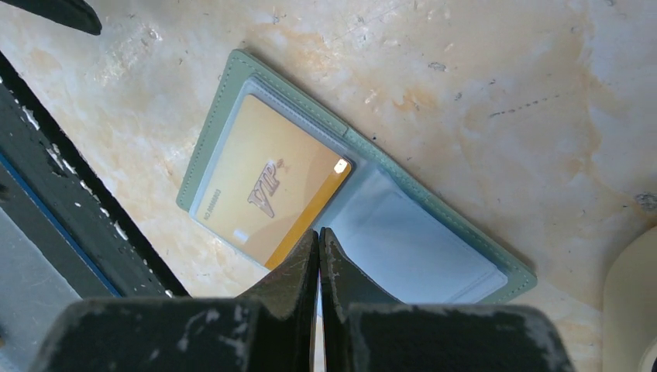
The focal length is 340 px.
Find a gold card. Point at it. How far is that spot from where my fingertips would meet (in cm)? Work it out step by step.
Where the fingertips would meet: pixel (319, 234), depth ≈ 14.9 cm
Gold card: pixel (279, 173), depth ≈ 15.3 cm
Forward = object depth - fingertip depth = 15.3 - 14.9 = 0.4 cm
Right of the fingertips ≈ -1.9 cm
Down from the fingertips ≈ -2.7 cm
Distance = sqrt(forward^2 + right^2 + down^2) = sqrt(0.4^2 + (-1.9)^2 + (-2.7)^2) = 3.3 cm
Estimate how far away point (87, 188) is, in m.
0.234
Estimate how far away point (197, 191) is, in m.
0.179
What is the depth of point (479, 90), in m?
0.118
